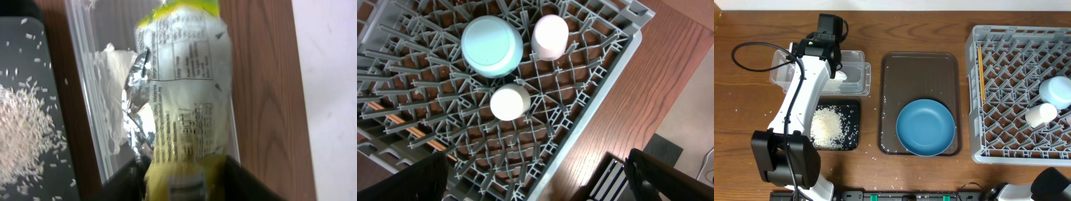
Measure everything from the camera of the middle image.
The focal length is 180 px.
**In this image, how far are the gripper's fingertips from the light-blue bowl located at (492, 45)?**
269mm

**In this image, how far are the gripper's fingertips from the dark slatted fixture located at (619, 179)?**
403mm

